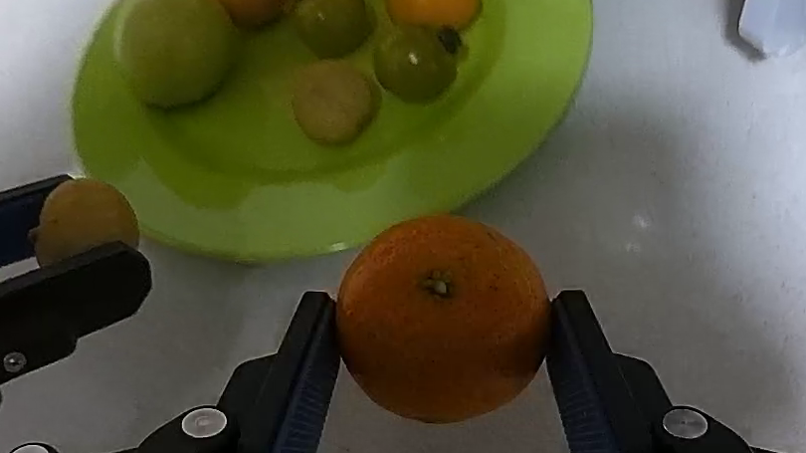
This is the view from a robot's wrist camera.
[request] Which half, bottom or top, does the lime-green plate near <221, 177> occupy after the frame is given a three-quarter turn anticlockwise? Format: JSON
[reply] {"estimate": "top"}
[request] When adding a border on one side to centre the lime-green plate near <221, 177>, which side gets the border, left or right? Format: JSON
[reply] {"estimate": "left"}
